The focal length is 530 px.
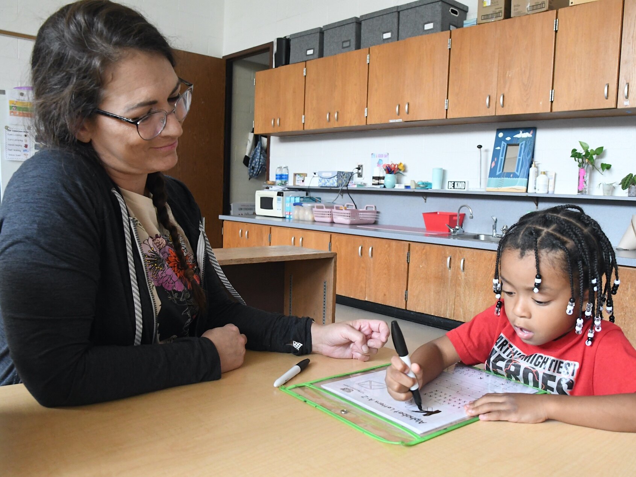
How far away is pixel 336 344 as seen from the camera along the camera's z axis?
1128 mm

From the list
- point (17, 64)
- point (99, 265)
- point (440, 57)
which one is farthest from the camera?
point (17, 64)

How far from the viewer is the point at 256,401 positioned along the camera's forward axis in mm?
871

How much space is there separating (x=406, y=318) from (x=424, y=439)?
3683 millimetres

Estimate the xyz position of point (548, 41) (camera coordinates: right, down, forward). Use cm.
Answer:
(151, -129, 342)

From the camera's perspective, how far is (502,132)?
4.05 metres

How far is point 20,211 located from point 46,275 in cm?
12

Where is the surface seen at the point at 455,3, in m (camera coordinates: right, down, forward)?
(1.10, -1.87, 4.17)

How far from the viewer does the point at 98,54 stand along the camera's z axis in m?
0.96

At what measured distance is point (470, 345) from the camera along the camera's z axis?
1.25m

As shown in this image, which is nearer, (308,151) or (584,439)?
(584,439)

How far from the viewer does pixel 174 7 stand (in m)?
6.47

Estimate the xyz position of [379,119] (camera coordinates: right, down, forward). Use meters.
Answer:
(0.53, -1.02, 4.53)

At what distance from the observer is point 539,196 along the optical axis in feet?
12.6

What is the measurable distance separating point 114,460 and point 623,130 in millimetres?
3763

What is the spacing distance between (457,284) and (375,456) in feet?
10.5

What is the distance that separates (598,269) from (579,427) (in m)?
0.42

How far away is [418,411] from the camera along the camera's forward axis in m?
0.86

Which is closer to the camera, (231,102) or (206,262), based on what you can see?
(206,262)

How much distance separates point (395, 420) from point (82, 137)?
30.2 inches

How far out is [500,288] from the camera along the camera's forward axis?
1.20 metres

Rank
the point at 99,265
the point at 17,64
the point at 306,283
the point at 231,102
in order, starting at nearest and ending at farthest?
the point at 99,265 < the point at 306,283 < the point at 17,64 < the point at 231,102
